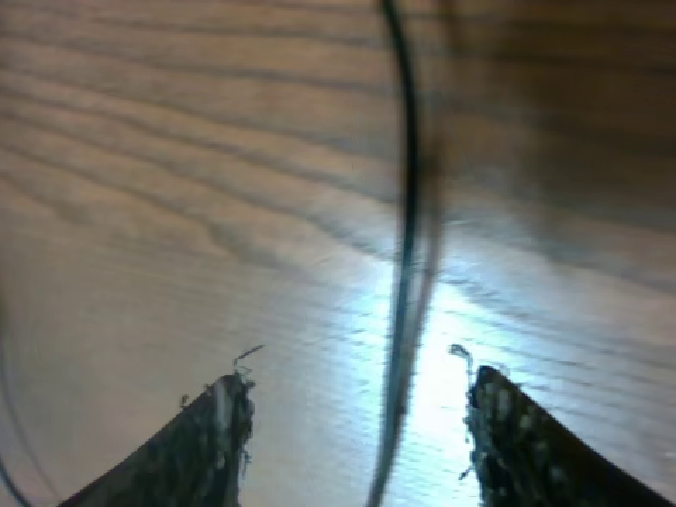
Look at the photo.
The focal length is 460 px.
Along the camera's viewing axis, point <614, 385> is 12.6 centimetres out.
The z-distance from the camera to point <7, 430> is 27.7 centimetres.
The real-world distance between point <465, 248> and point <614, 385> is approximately 5.6 centimetres.
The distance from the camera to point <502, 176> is 12.2 centimetres.
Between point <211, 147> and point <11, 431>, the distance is 24.1 centimetres.
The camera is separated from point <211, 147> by 15.6 centimetres.
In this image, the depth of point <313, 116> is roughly 13.8 centimetres.
